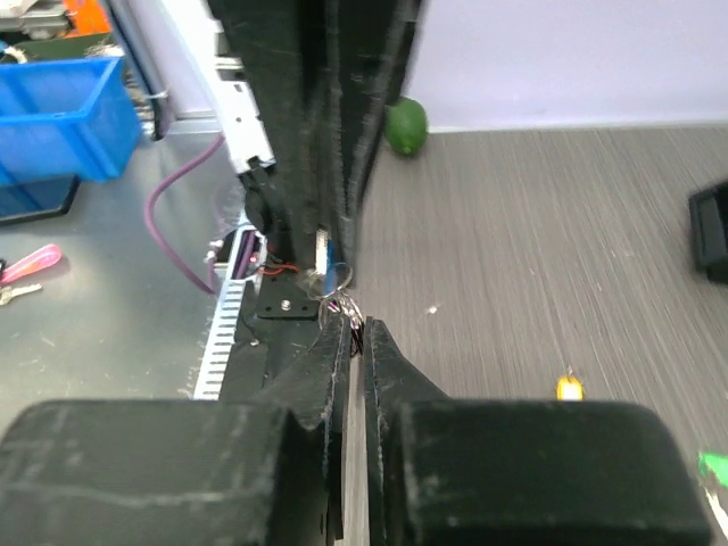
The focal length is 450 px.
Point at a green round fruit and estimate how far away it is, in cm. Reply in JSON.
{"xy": [405, 133], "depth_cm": 60.8}
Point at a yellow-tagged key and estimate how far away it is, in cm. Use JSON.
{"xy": [570, 389], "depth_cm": 41.3}
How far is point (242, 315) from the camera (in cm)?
48.9
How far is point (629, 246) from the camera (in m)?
0.520
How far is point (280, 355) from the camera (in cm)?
45.8
